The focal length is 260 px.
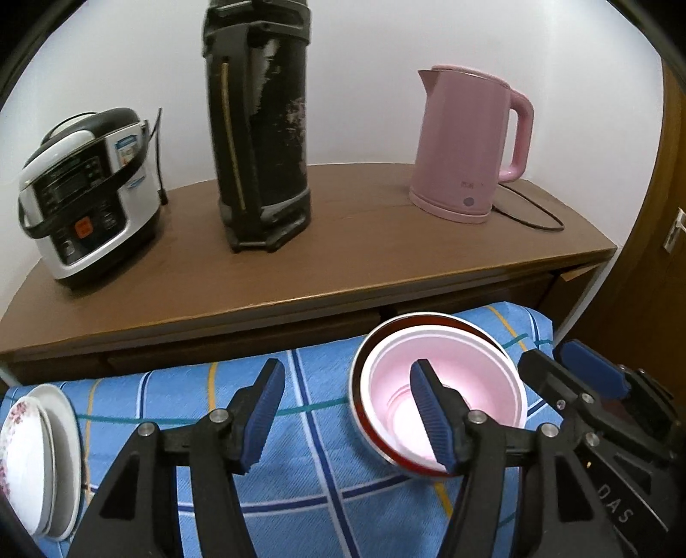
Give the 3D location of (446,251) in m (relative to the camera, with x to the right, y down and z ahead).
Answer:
(0.119, -0.052, 0.293)

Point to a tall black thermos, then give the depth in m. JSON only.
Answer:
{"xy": [262, 141], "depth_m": 0.204}

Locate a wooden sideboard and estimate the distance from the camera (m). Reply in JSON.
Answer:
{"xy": [343, 240], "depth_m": 0.297}

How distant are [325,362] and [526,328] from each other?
259 mm

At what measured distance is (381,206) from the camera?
1.225 ft

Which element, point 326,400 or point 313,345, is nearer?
point 326,400

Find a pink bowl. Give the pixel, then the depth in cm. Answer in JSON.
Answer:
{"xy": [472, 386], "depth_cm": 18.7}

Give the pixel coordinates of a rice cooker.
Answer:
(85,193)

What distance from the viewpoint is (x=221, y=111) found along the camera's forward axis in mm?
158

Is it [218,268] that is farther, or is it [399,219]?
[399,219]

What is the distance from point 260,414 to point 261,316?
149 mm

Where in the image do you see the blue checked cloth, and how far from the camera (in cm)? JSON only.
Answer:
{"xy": [300, 481], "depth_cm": 15.5}

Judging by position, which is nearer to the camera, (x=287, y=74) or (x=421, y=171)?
(x=287, y=74)

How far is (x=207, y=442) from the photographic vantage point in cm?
6.2

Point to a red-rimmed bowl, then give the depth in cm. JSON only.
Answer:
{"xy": [365, 429], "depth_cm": 13.3}

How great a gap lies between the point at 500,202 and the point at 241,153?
0.47m

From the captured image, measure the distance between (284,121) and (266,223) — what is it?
106 mm

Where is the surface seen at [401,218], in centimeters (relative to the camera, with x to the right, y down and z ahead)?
(7.8, -10.5, 34.6)

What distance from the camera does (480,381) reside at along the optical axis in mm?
182

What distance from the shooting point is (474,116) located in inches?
10.24

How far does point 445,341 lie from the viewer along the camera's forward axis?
194 millimetres

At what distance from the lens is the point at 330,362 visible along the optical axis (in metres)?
0.23

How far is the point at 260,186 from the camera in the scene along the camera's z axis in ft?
0.76
